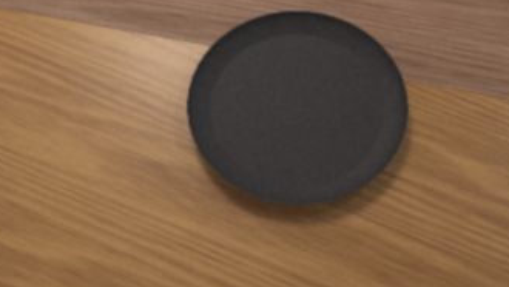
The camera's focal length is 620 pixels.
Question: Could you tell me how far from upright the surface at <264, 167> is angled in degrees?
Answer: 90

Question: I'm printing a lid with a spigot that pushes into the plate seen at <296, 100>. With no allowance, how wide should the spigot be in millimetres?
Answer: 181

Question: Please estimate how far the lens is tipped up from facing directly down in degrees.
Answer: 25

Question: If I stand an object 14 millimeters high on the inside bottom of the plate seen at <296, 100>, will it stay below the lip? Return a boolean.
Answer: False

